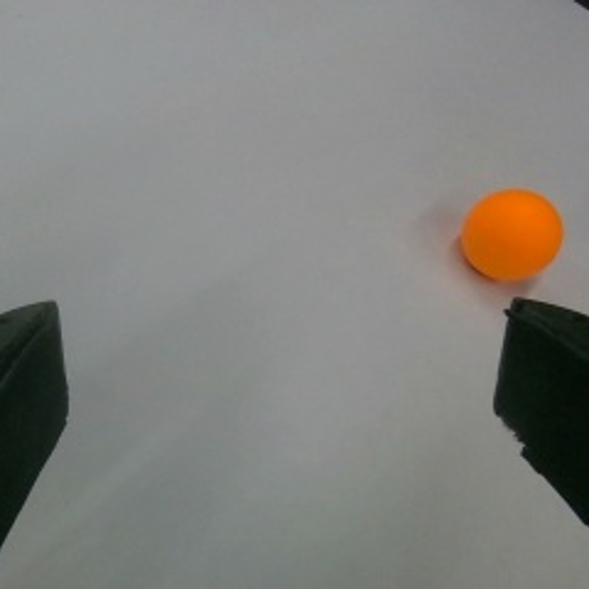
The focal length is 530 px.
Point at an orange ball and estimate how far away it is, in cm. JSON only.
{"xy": [511, 236], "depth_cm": 21.9}
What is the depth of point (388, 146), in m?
0.279
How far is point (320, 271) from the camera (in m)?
0.226
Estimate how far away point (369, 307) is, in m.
0.221
